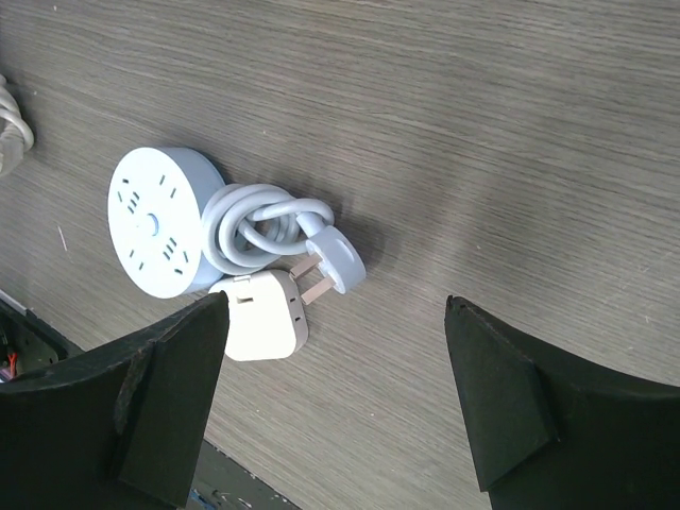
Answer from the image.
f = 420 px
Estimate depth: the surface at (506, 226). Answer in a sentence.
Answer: The distance from the camera to the surface at (506, 226) is 20.7 cm.
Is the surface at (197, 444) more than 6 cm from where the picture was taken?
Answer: Yes
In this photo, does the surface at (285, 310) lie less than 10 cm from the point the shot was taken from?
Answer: No
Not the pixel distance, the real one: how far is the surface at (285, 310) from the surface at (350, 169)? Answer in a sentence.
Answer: The 3D distance between the surface at (285, 310) and the surface at (350, 169) comes to 9.5 cm.
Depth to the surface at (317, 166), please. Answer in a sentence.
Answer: The surface at (317, 166) is at a depth of 24.7 cm.
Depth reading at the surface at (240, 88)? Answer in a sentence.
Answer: The z-distance from the camera to the surface at (240, 88) is 26.0 cm.
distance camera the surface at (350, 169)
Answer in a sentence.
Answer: The distance from the camera to the surface at (350, 169) is 23.8 cm.
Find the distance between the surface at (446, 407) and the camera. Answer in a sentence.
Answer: The surface at (446, 407) lies at roughly 24.0 cm from the camera.
